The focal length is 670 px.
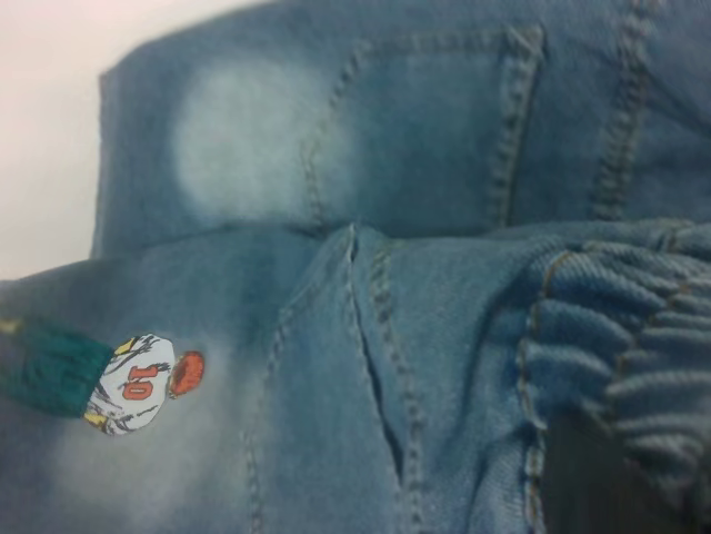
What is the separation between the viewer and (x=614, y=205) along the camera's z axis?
28.5 centimetres
